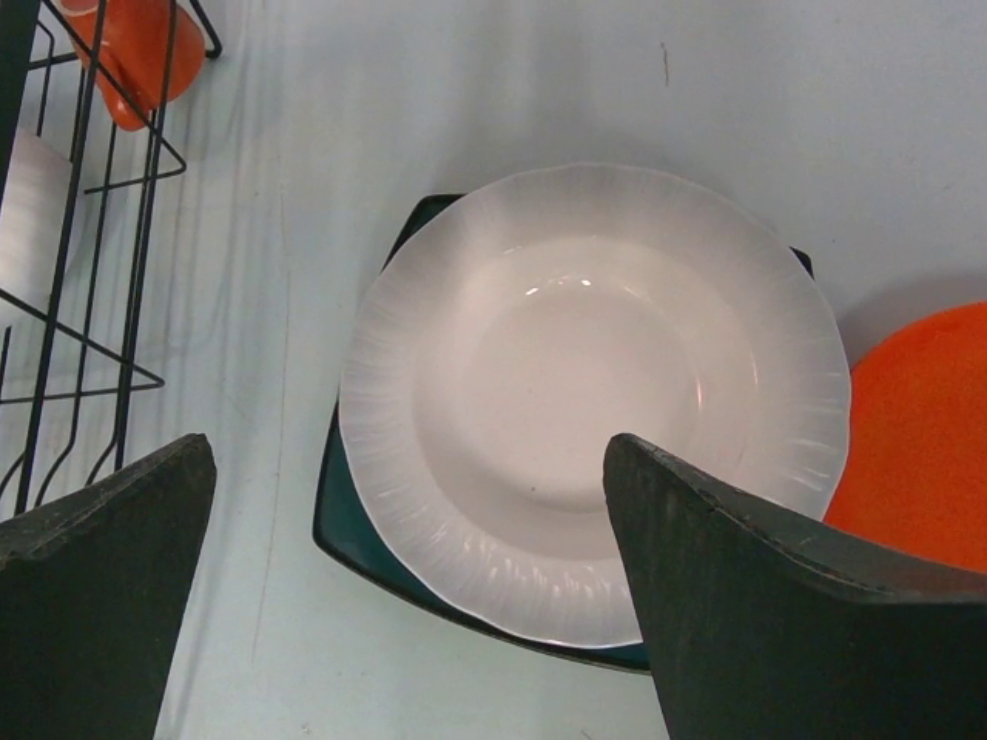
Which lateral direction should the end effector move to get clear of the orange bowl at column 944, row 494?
Left
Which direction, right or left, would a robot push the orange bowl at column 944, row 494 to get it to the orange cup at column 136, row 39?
Left
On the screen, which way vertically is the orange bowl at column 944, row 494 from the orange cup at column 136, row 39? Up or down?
Down
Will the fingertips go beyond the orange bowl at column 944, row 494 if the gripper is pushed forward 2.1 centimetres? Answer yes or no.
No
